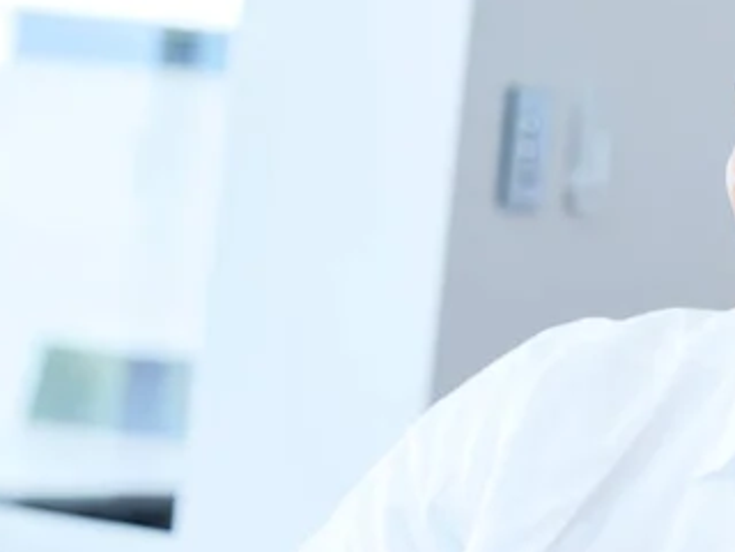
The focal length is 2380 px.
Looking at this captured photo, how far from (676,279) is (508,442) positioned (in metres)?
1.12

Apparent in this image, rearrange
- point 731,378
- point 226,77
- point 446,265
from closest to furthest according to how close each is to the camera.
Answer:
point 731,378 < point 446,265 < point 226,77

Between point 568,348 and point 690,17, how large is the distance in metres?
1.08

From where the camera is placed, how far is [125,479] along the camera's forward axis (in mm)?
2960

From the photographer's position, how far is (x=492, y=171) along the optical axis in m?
2.48

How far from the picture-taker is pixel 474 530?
1.70 metres

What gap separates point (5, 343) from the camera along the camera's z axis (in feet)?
10.0

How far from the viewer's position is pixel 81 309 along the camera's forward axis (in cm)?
302

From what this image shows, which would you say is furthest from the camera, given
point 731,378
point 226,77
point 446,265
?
point 226,77

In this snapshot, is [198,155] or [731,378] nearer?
[731,378]

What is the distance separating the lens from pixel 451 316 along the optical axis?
2.43 meters

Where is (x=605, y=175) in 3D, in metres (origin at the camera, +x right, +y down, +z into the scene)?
(0.26, -0.11, 2.63)

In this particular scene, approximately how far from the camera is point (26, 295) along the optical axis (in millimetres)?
3045

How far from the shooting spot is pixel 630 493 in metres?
1.68

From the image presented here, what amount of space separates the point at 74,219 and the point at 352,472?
2.23 ft

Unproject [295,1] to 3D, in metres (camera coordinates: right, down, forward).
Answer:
(-0.08, -0.30, 2.57)

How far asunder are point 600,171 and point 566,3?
0.19 meters

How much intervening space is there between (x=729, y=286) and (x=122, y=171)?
766 mm

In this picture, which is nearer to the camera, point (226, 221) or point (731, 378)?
point (731, 378)

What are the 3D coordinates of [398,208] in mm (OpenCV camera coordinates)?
(32, -70, 2473)

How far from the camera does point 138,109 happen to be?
2.98 m

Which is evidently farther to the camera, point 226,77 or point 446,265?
point 226,77

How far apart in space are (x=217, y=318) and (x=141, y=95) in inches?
18.6
